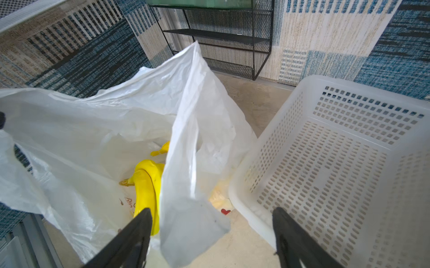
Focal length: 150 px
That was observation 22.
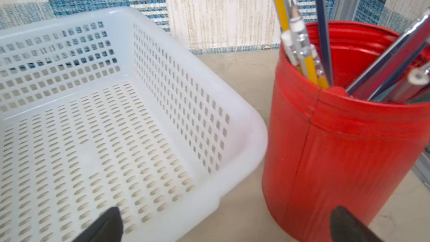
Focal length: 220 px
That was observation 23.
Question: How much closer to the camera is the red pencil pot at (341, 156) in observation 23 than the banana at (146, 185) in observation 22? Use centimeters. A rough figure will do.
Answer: 16

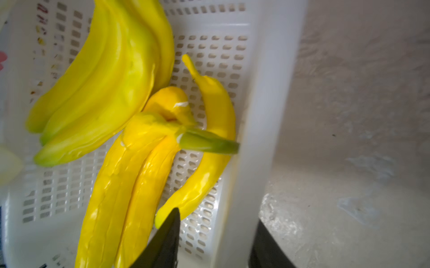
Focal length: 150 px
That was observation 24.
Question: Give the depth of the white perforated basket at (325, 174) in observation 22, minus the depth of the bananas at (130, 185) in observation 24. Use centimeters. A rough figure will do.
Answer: 20

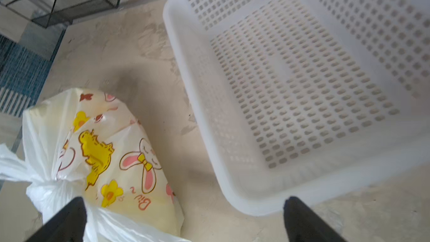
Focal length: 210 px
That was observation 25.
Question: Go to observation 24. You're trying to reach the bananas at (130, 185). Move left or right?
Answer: left

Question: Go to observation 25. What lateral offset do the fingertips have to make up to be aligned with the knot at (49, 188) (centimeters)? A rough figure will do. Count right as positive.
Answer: -16

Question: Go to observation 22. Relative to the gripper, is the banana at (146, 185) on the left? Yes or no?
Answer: Yes.

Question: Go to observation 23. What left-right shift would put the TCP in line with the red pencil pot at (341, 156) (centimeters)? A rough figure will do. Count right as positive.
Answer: 7

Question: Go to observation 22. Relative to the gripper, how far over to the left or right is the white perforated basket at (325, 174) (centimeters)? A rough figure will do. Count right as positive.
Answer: 26

